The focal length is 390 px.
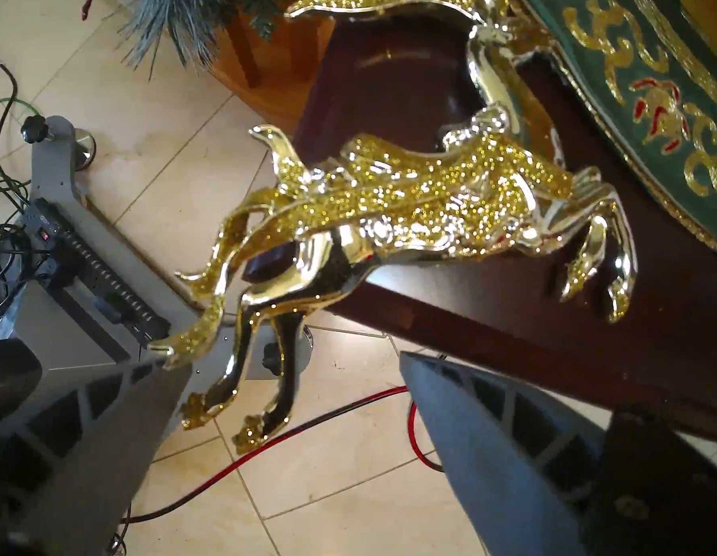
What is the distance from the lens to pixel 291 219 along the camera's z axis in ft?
0.298

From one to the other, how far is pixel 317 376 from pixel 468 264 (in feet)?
2.369

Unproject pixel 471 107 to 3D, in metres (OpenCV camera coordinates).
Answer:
(0.034, -0.050, 0.114)

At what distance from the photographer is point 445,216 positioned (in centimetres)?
9.4

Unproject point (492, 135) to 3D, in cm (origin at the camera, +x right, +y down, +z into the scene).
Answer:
(3.4, -3.5, 9.8)

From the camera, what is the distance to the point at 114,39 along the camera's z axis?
77.4cm

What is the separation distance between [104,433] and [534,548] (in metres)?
0.086

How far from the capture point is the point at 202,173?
0.784 m

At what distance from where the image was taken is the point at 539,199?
9.8 centimetres

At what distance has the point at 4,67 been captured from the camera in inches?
29.65

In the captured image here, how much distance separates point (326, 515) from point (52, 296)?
698 millimetres

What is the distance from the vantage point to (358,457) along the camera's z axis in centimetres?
79.9

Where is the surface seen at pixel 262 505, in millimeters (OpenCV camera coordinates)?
(-192, 479, 783)

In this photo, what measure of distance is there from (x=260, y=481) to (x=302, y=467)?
9.3 cm

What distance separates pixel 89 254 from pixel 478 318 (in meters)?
0.758

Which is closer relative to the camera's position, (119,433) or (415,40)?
(119,433)

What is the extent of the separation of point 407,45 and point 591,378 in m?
0.114

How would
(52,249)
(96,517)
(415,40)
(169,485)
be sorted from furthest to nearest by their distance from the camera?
1. (169,485)
2. (52,249)
3. (415,40)
4. (96,517)

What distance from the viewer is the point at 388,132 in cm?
11.2

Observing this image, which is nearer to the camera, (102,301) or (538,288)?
(538,288)

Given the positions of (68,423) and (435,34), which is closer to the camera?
(68,423)

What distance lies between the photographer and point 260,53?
0.598 m

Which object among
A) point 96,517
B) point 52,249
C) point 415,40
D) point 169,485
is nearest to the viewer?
point 96,517
